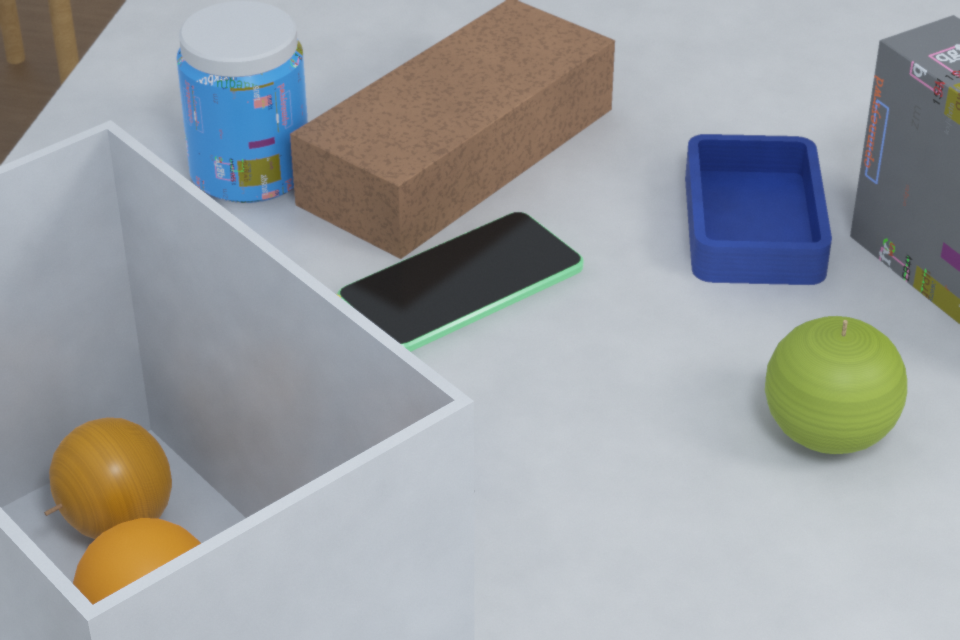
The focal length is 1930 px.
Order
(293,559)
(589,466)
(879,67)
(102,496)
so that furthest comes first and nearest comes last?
(879,67) → (589,466) → (102,496) → (293,559)

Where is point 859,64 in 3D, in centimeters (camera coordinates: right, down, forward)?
(29.4, -19.8, 149.9)

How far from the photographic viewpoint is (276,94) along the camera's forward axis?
130.4cm

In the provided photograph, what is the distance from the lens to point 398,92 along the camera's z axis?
1353mm

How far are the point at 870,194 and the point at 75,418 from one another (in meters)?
0.54

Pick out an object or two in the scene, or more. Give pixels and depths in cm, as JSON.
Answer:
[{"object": "jar", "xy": [241, 99], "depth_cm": 129.5}, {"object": "box", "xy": [452, 125], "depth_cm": 132.1}]

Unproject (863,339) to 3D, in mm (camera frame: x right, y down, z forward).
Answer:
(222, 11, 1121)

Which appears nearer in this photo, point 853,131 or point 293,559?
point 293,559

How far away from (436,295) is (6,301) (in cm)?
31.5

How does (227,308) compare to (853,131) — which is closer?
(227,308)

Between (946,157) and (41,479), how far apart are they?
586 millimetres

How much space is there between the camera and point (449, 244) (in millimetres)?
1305

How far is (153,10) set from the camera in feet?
5.13

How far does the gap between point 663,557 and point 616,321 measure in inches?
8.32

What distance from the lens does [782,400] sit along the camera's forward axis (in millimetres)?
1126

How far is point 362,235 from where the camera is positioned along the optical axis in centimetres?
131.9

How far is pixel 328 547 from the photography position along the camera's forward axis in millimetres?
843

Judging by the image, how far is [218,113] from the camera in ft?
4.28
